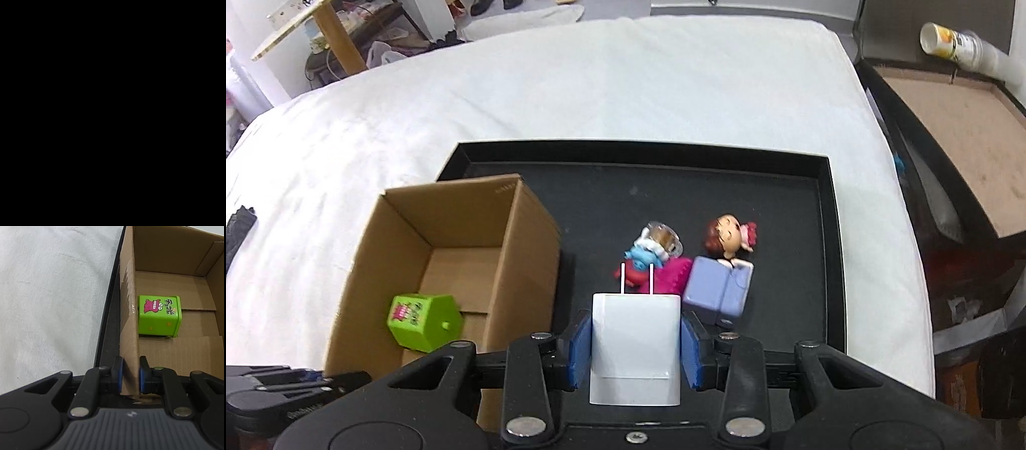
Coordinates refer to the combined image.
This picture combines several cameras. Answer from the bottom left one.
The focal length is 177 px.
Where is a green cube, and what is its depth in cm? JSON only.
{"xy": [158, 315], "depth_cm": 17.7}
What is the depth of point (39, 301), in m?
0.21
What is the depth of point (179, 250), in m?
0.22
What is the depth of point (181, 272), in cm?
25.2
